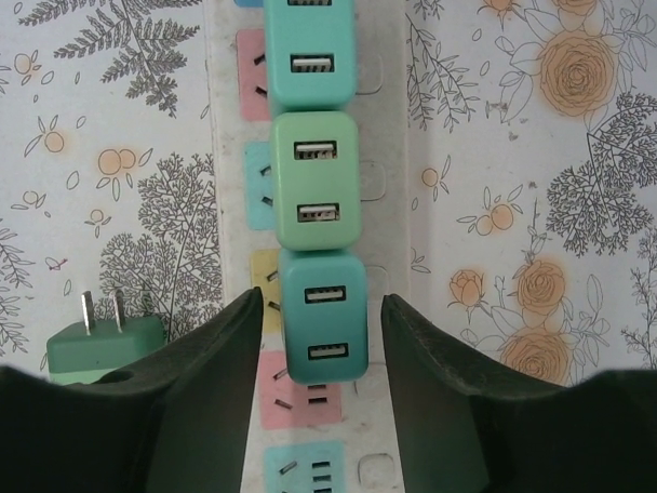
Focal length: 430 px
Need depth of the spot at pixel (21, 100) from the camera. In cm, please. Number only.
18.0

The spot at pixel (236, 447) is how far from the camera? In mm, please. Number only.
106

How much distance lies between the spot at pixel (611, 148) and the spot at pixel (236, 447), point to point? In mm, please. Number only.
221

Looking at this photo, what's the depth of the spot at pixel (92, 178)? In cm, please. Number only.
18.7

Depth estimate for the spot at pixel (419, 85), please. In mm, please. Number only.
199

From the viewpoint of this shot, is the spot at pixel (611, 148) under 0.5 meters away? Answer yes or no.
Yes.

